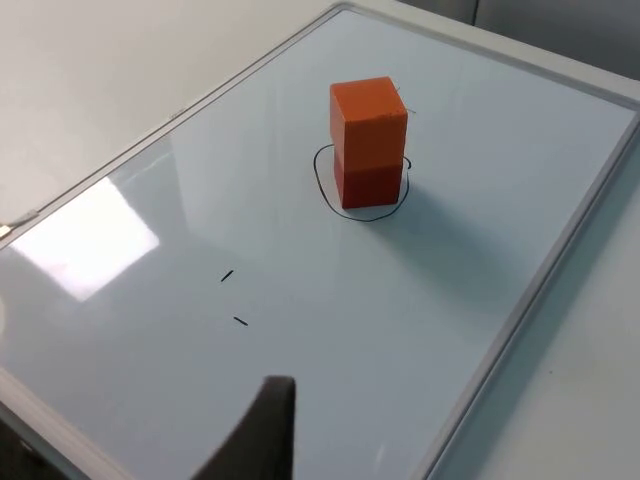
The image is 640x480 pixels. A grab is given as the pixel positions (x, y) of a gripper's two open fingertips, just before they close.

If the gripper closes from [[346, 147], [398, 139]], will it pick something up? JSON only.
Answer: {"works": false, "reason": "too_narrow"}

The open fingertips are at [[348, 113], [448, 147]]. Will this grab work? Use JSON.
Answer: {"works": false, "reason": "finger_hits_object"}

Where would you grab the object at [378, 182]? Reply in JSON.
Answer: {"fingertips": [[316, 139], [422, 132]]}

